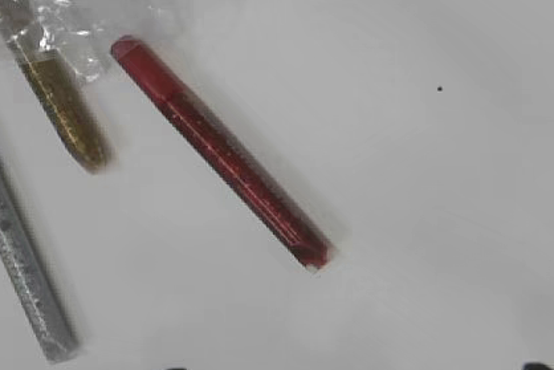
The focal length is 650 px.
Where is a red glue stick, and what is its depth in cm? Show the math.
Position in the image: (221, 153)
Opposite edges: (118, 39), (326, 262)
Apparent size = √((326 − 118)² + (262 − 39)²) = 305 px
Physical size ≈ 13.0 cm
Depth = focal length × physical size ÷ apparent size = 650 × 13.0 ÷ 305 = 27.7 cm
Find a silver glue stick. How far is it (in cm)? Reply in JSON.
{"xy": [9, 234], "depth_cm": 31.0}
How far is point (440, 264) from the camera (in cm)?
28.8
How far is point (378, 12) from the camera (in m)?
0.266
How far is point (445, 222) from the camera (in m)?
0.283
